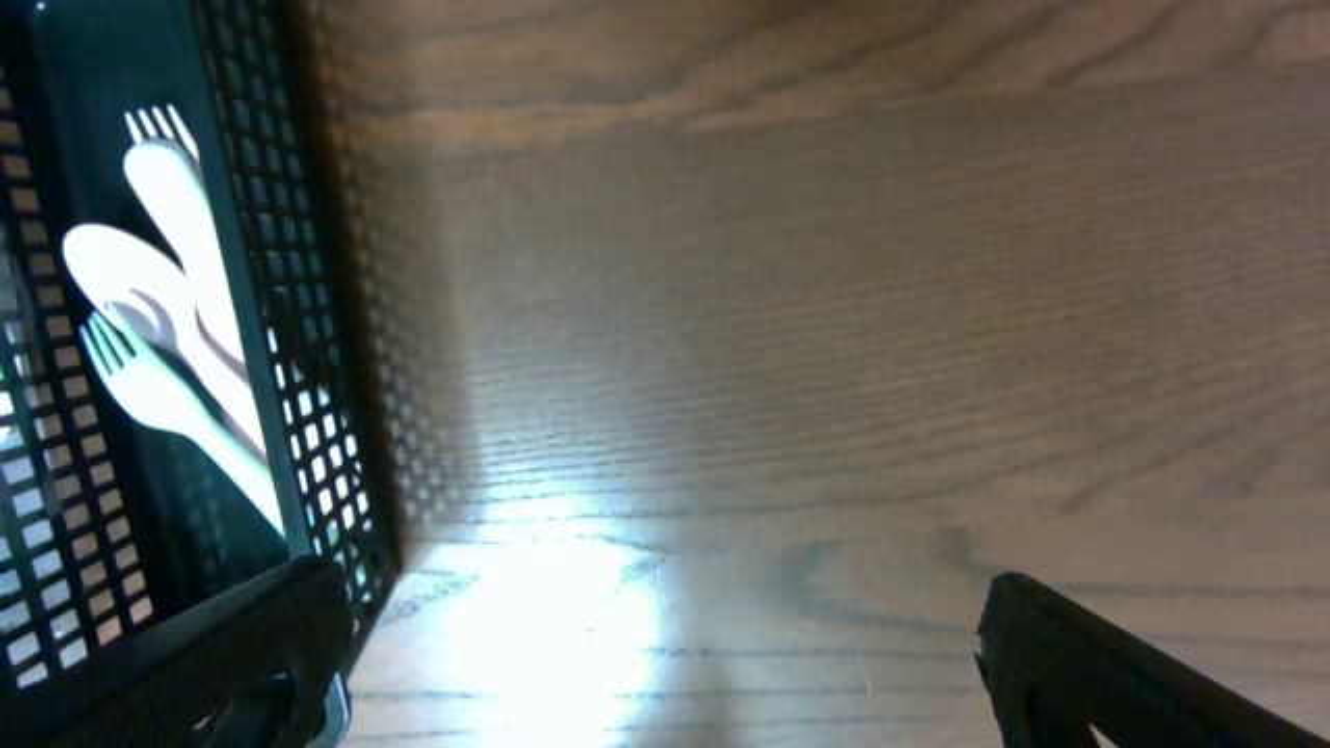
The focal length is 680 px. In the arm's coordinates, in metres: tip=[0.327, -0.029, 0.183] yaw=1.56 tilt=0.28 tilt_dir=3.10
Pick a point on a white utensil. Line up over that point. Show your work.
White utensil: at (154, 395)
Where the gripper would land: (657, 386)
Offset right in the image ≈ -0.196 m
Offset up in the image ≈ -0.001 m
Image right, in the arm's axes = (cos(yaw), sin(yaw)) = (cos(1.56), sin(1.56)) = (0.011, 1.000)
Image up, in the arm's axes = (-sin(yaw), cos(yaw)) = (-1.000, 0.011)
Move = offset right × image right + offset up × image up = -0.196 × (0.011, 1.000) + (-0.001) × (-1.000, 0.011) = (-0.001, -0.196) m
Goal = tip + move = (0.327, -0.029) + (-0.001, -0.196) = (0.326, -0.225) m
Distance to move = √((-0.001)² + (-0.196)²) = 0.196 m
Lined up before moving (within 0.02 m)? 0.196 ≥ 0.02, so no
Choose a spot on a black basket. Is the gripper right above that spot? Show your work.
Black basket: at (136, 537)
Where the gripper would land: (657, 386)
Offset right in the image ≈ -0.222 m
Offset up in the image ≈ -0.064 m
Image right, in the arm's axes = (cos(yaw), sin(yaw)) = (cos(1.56), sin(1.56)) = (0.011, 1.000)
Image up, in the arm's axes = (-sin(yaw), cos(yaw)) = (-1.000, 0.011)
Move = offset right × image right + offset up × image up = -0.222 × (0.011, 1.000) + (-0.064) × (-1.000, 0.011) = (0.062, -0.223) m
Goal = tip + move = (0.327, -0.029) + (0.062, -0.223) = (0.389, -0.252) m
Distance to move = √(0.062² + (-0.223)²) = 0.231 m
Lined up (within 0.02 m)? 0.231 ≥ 0.02, so no
